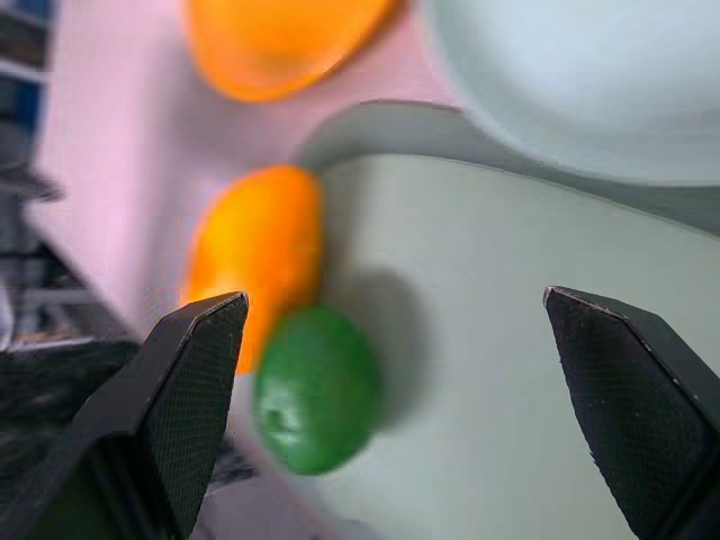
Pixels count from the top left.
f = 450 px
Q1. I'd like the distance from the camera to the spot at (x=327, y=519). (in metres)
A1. 0.228 m

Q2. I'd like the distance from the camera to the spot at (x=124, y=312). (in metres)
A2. 0.390 m

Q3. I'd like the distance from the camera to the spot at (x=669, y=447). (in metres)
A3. 0.062 m

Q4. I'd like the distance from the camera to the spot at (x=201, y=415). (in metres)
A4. 0.074 m

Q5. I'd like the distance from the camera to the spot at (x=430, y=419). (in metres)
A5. 0.192 m

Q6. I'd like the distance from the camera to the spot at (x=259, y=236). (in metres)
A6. 0.197 m

